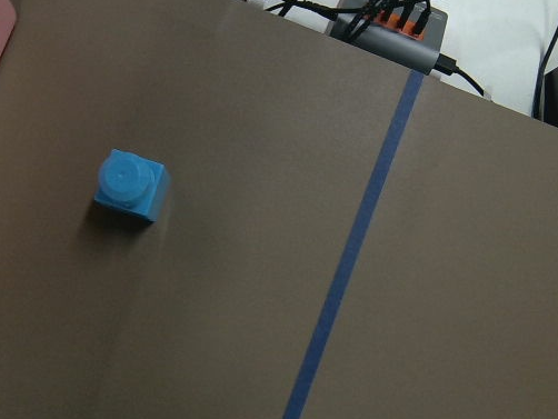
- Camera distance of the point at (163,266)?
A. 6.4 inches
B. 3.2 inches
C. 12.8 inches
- C
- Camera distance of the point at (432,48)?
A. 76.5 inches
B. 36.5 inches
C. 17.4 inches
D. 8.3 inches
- C
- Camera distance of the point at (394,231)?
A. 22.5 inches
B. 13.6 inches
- B
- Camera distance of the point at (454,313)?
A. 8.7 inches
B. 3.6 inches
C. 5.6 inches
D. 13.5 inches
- D
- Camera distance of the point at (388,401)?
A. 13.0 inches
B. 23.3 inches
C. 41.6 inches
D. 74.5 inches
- A
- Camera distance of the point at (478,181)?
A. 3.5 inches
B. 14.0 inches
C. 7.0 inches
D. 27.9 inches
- B
